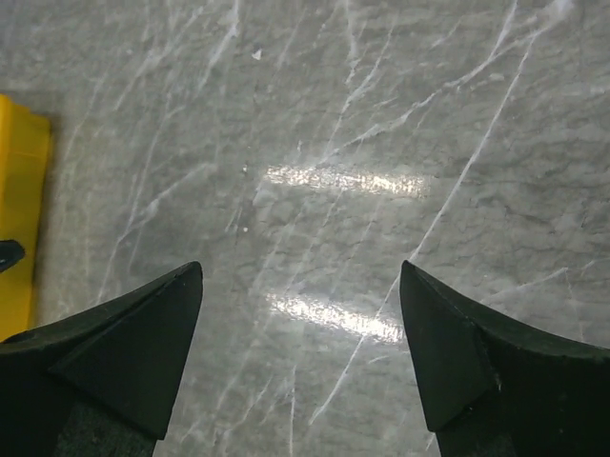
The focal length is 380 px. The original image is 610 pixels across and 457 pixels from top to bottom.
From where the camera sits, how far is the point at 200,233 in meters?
0.364

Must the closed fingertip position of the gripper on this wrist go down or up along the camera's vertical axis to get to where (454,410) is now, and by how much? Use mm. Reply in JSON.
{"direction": "down", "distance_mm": 27}

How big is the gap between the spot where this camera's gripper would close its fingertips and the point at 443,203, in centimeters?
15.7

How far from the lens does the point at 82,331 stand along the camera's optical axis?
0.080 m

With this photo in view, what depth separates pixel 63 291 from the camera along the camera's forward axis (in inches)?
18.17

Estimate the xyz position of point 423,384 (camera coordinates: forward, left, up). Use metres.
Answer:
(0.118, -0.035, -0.050)

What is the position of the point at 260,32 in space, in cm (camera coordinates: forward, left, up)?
(33.9, 4.7, 17.7)

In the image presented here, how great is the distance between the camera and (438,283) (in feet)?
0.396

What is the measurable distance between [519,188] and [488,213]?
0.025 meters

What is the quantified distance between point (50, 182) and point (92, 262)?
13.2 centimetres

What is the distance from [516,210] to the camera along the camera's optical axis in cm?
24.6

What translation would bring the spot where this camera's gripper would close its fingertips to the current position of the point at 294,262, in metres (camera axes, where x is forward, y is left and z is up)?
(0.169, 0.011, -0.012)

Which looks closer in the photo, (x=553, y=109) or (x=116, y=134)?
(x=553, y=109)

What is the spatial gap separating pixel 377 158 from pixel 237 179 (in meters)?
0.133

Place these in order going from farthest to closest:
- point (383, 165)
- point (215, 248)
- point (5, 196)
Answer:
point (5, 196)
point (215, 248)
point (383, 165)

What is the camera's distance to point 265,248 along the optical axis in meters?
0.331

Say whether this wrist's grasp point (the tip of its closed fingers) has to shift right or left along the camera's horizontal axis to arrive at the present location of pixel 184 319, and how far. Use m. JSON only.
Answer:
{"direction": "left", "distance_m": 0.039}

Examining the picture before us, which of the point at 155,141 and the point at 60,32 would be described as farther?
the point at 60,32

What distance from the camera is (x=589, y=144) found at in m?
0.229

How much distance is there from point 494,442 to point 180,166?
0.363 metres

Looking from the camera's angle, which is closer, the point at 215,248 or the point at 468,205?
the point at 468,205

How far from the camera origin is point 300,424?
1.026ft

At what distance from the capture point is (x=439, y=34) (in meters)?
0.270

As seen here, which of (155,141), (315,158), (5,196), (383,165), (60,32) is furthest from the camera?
(60,32)

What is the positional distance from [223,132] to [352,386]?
251 mm

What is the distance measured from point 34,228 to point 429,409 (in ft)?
1.762

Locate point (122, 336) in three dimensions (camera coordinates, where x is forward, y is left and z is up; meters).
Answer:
(0.089, 0.045, -0.026)
